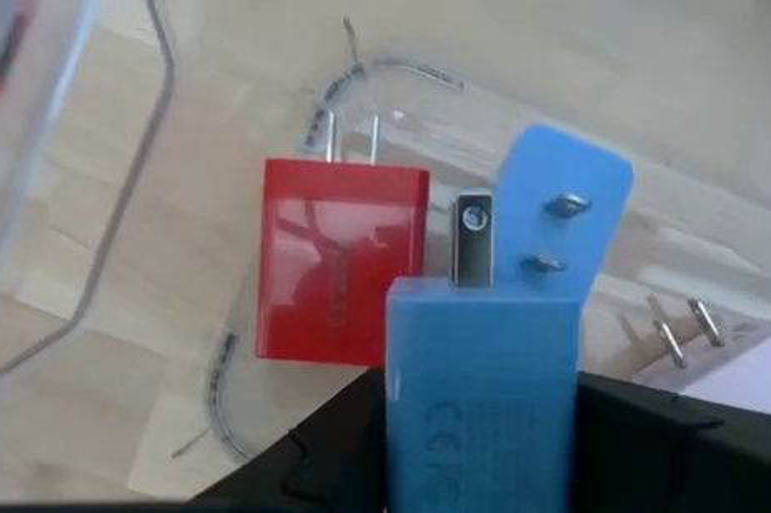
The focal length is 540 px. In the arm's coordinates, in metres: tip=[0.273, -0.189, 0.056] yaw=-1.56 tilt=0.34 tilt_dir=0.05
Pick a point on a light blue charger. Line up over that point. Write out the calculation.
Light blue charger: pixel (480, 342)
Spot straight below the gripper: (470, 389)
Error right in the image: about -0.001 m
Error up in the image: about 0.013 m
Image right, in the arm's axes = (cos(yaw), sin(yaw)) = (cos(-1.56), sin(-1.56)) = (0.011, -1.000)
Image up, in the arm's axes = (-sin(yaw), cos(yaw)) = (1.000, 0.011)
Move = error right * image right + error up * image up = -0.001 * (0.011, -1.000) + 0.013 * (1.000, 0.011) = (0.013, 0.001) m
New position = tip + move = (0.273, -0.189) + (0.013, 0.001) = (0.286, -0.188) m
Distance to move = sqrt(0.013^2 + 0.001^2) = 0.013 m
Already lined up (within 0.02 m)? 0.013 < 0.02, so yes
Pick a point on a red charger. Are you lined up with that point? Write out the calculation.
Red charger: pixel (343, 222)
Spot straight below the gripper: (470, 389)
Error right in the image: about -0.032 m
Error up in the image: about 0.038 m
Image right, in the arm's axes = (cos(yaw), sin(yaw)) = (cos(-1.56), sin(-1.56)) = (0.011, -1.000)
Image up, in the arm's axes = (-sin(yaw), cos(yaw)) = (1.000, 0.011)
Move = error right * image right + error up * image up = -0.032 * (0.011, -1.000) + 0.038 * (1.000, 0.011) = (0.038, 0.032) m
New position = tip + move = (0.273, -0.189) + (0.038, 0.032) = (0.311, -0.157) m
Distance to move = sqrt(0.038^2 + 0.032^2) = 0.050 m
Lined up (within 0.02 m)? 0.050 >= 0.02, so no
